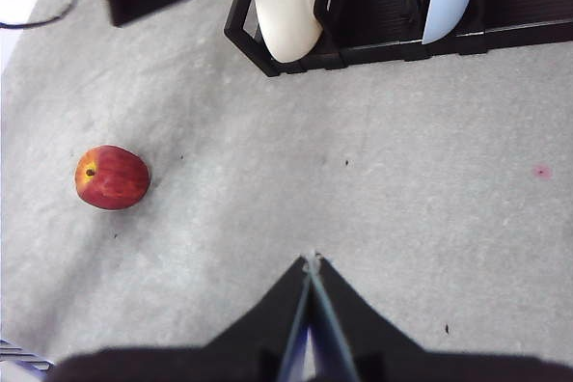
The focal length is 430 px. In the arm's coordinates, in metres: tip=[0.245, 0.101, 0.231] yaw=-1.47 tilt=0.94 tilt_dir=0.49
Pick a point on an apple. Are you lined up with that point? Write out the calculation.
Apple: at (112, 177)
Where the gripper would land if lowered straight down: (456, 346)
Gap right in the picture ≈ -0.328 m
Gap up in the picture ≈ 0.178 m
Picture right, in the arm's axes = (cos(yaw), sin(yaw)) = (cos(-1.47), sin(-1.47)) = (0.101, -0.995)
Picture up, in the arm's axes = (-sin(yaw), cos(yaw)) = (0.995, 0.101)
Move = gap right × picture right + gap up × picture up = -0.328 × (0.101, -0.995) + 0.178 × (0.995, 0.101) = (0.144, 0.344) m
Target = tip + move = (0.245, 0.101) + (0.144, 0.344) = (0.389, 0.445) m
Distance to move = √(0.144² + 0.344²) = 0.373 m
Lined up (within 0.02 m)? 0.373 ≥ 0.02, so no
